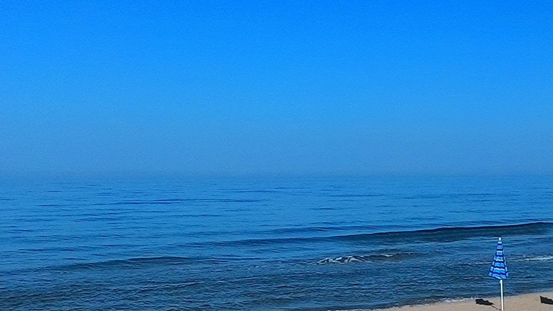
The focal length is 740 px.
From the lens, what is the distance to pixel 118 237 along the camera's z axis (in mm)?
36755

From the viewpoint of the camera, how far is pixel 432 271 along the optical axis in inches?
975

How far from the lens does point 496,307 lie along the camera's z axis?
1703 cm

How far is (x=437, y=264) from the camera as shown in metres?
26.3

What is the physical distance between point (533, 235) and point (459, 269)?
508 inches

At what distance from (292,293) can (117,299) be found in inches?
188

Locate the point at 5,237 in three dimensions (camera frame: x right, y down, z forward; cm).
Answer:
(-1199, 386, 3634)

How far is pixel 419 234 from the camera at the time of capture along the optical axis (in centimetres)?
3731

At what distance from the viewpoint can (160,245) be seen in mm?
33436

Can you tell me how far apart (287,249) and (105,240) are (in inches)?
349

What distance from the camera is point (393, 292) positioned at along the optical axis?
2118 centimetres

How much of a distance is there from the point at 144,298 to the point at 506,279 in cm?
1084

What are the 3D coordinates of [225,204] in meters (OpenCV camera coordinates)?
(-3.79, 4.00, 60.65)

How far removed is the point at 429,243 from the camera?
110 ft

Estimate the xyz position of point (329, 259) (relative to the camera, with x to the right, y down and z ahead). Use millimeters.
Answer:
(2086, 4034, 28449)

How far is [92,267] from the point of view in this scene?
2732 cm
